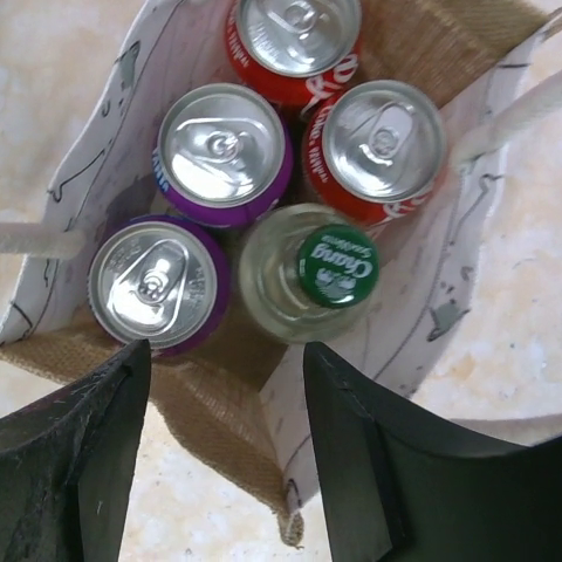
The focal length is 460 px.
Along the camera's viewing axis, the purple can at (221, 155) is 0.20 metres out.
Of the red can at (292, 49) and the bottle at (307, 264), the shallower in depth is the bottle.
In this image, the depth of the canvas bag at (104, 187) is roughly 0.18 metres.
